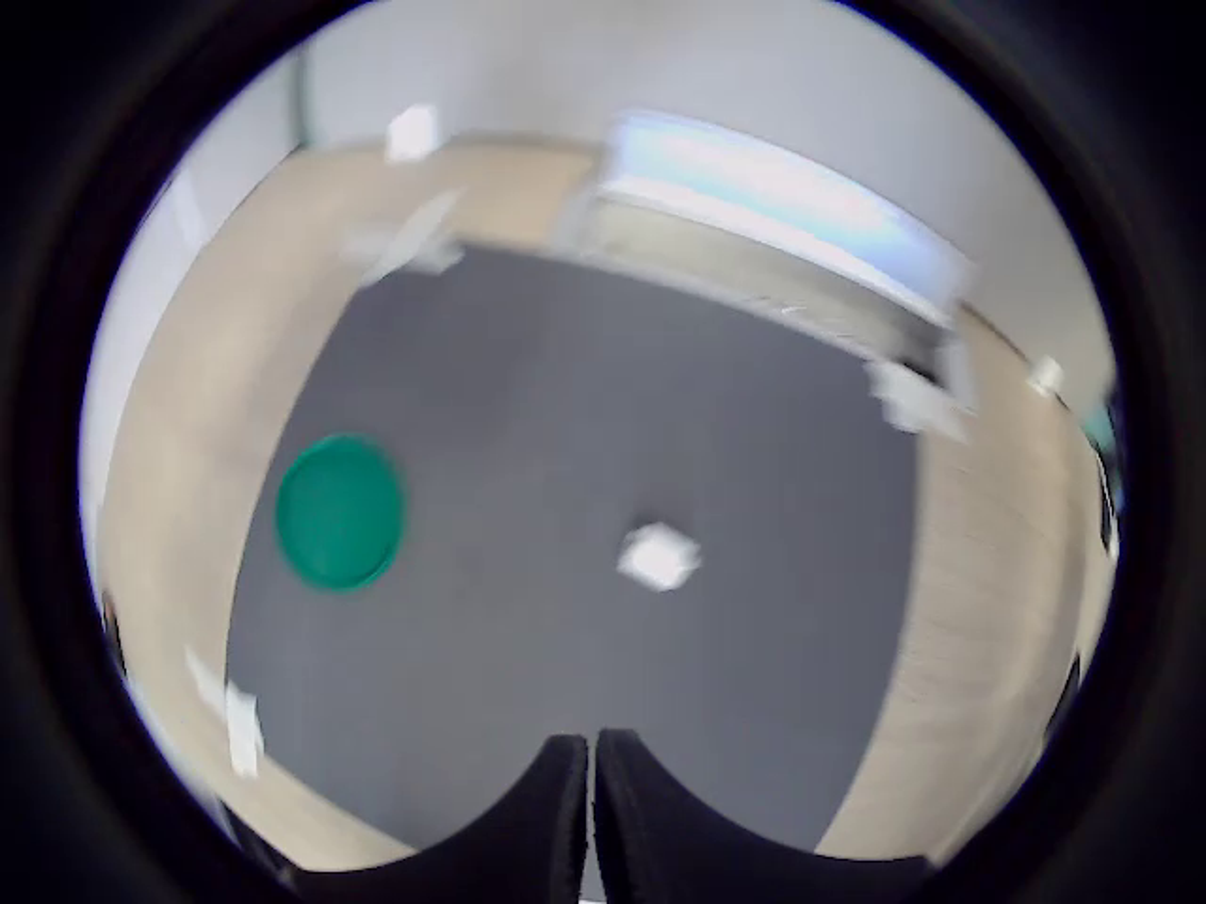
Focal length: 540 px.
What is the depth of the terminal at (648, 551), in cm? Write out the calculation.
Physical size ≈ 3.7 cm
Endpoints: (624, 538), (691, 574)
Size in pixels = √((691 − 624)² + (574 − 538)²) = 76 px
Distance from the camera = focal length × physical size ÷ size in pixels = 540 × 3.7 ÷ 76 = 26.3 cm
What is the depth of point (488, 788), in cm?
21.0
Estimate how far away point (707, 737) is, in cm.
22.7
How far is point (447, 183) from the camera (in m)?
0.353
